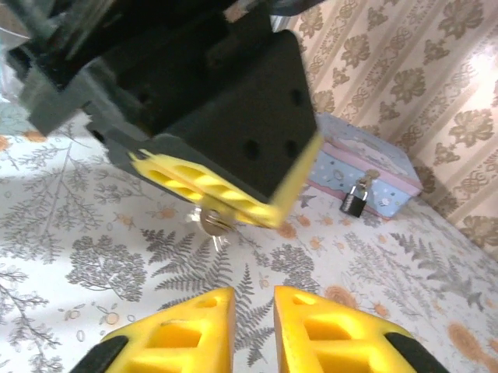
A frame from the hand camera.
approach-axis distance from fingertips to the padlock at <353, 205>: 0.329m.
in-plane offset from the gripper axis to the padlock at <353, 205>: Right 0.155m; down 0.147m.
